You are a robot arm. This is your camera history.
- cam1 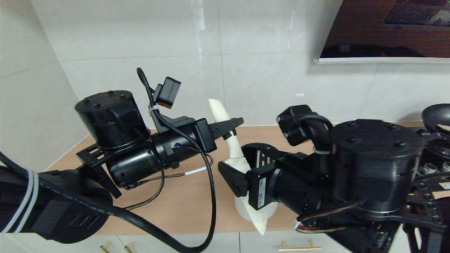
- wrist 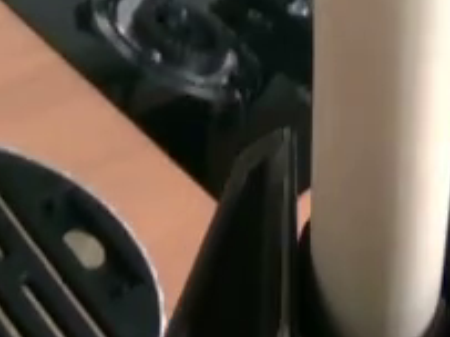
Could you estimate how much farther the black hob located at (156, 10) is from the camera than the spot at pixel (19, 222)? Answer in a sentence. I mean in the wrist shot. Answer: My estimate is 0.474 m.
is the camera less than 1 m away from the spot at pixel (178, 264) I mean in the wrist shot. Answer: Yes.
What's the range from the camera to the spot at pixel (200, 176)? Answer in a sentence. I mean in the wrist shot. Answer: It's roughly 0.707 m from the lens.
